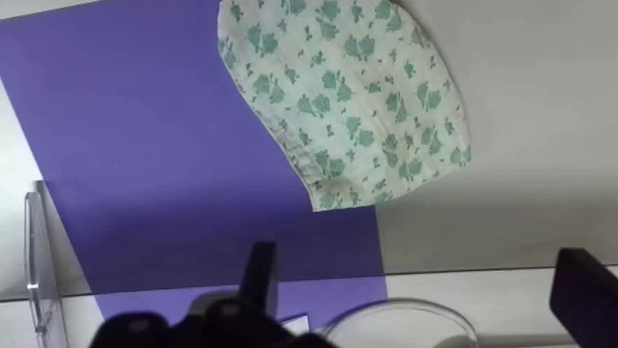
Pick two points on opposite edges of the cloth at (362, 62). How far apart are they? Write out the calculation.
Physical size ≈ 14.4 cm
Opposite edges: (264, 125), (420, 26)
Apparent size = √((420 − 264)² + (125 − 26)²) = 185 px
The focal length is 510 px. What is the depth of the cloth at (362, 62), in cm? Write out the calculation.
Distance = focal length × physical size ÷ apparent size = 510 × 14.4 ÷ 185 = 39.7 cm
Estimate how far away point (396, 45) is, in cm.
40.1
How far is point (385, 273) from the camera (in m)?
0.512
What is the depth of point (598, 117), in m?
0.509
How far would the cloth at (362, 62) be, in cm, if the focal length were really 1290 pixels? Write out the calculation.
Distance = focal length × physical size ÷ apparent size = 1290 × 14.4 ÷ 185 = 100.4 cm
